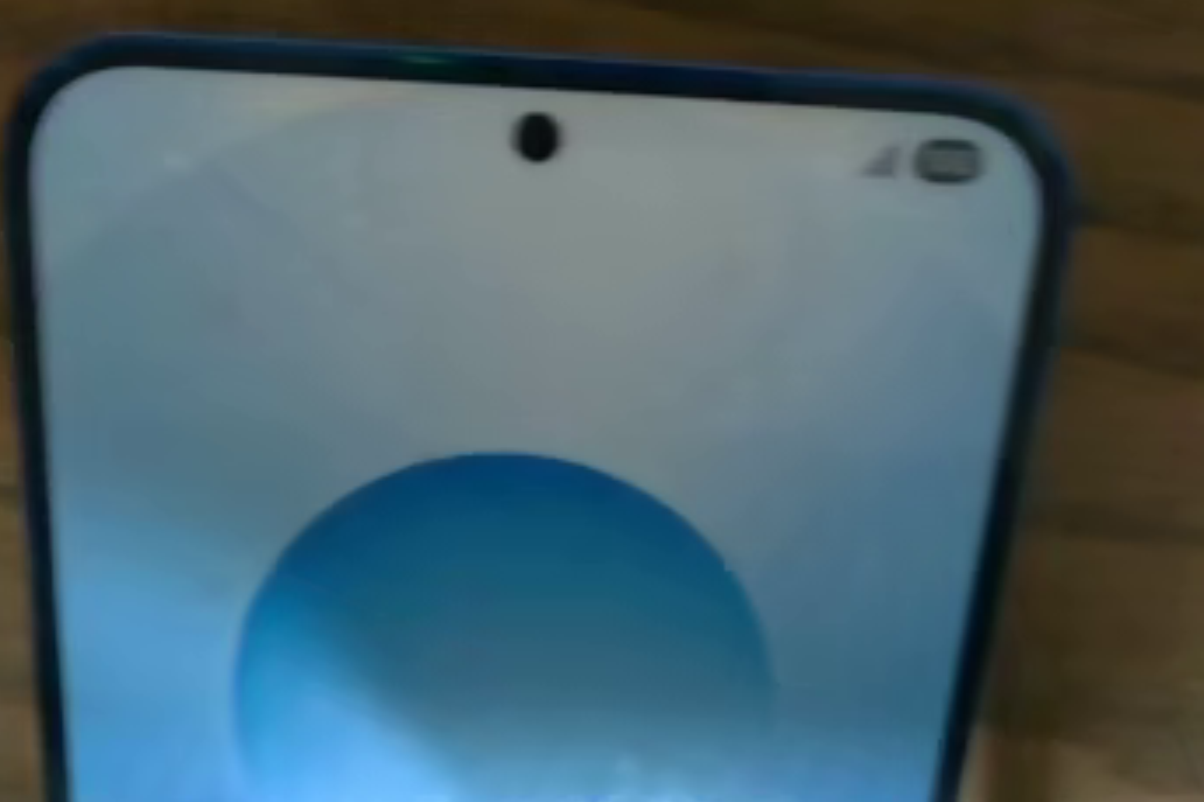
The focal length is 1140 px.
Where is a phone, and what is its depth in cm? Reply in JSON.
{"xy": [537, 348], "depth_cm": 8.6}
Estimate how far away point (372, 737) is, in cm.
9.5
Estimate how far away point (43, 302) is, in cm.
8.6
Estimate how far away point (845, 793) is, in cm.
9.7
